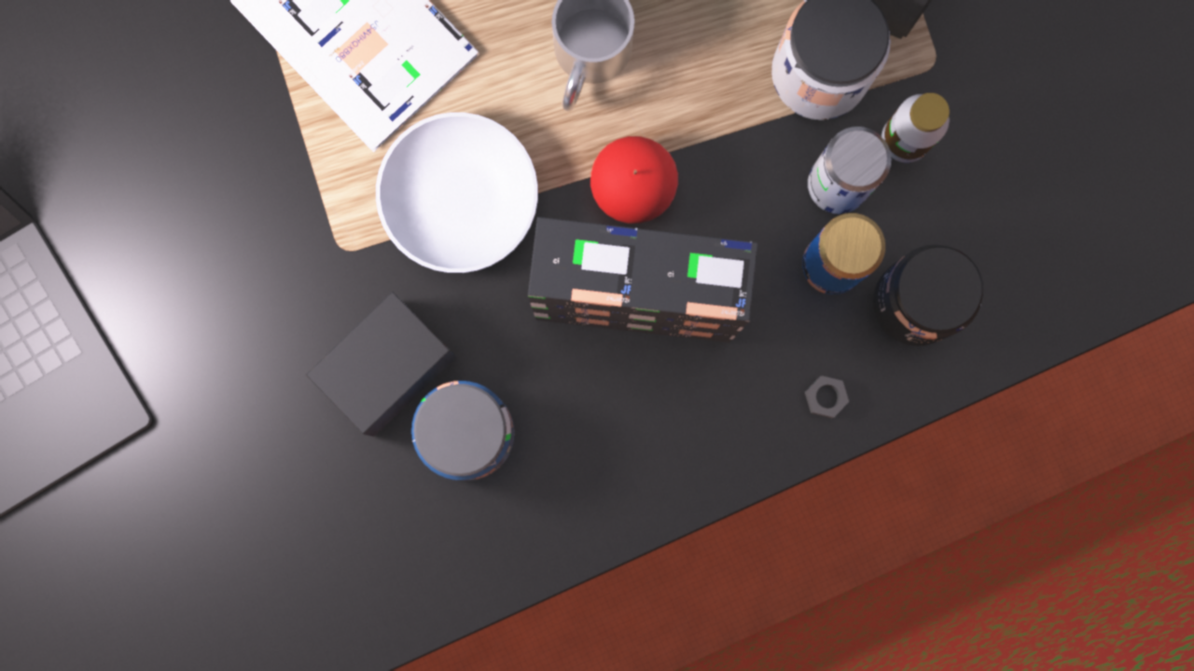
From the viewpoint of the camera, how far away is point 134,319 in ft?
5.570

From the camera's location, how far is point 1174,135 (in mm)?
1713

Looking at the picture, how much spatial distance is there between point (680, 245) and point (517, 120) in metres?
0.289

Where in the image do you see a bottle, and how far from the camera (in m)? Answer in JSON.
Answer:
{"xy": [916, 127], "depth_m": 1.600}

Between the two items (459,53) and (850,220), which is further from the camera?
(459,53)

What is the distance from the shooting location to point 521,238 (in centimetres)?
166.2

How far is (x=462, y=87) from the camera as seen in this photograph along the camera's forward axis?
171.2 centimetres

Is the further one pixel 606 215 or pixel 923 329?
pixel 606 215

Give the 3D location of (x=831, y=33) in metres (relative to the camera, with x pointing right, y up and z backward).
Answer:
(0.188, 0.243, -1.573)

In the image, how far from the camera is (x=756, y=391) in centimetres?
169.4

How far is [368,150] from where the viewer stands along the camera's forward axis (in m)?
1.707

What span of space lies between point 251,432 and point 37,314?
0.686 ft

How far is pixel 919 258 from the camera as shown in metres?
1.586

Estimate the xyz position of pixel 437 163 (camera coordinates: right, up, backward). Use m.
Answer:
(-0.138, 0.149, -1.702)

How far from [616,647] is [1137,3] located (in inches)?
45.49

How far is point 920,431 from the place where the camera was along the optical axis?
2552 mm

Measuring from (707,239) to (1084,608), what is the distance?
0.452m

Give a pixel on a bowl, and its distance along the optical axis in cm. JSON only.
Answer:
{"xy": [456, 192], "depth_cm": 170.1}
